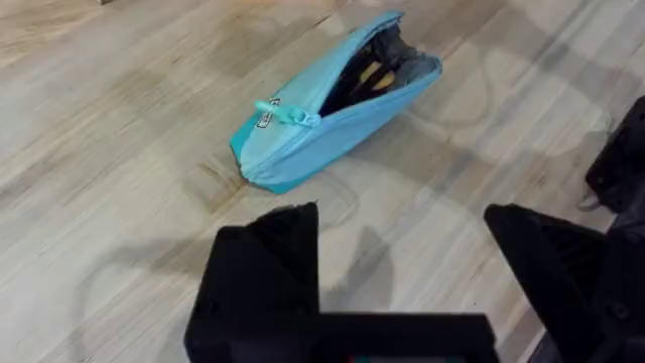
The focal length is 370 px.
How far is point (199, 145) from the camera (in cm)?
37.0
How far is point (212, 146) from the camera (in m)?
0.37
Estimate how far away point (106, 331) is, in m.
0.32
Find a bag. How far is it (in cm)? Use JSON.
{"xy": [350, 92], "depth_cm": 39.5}
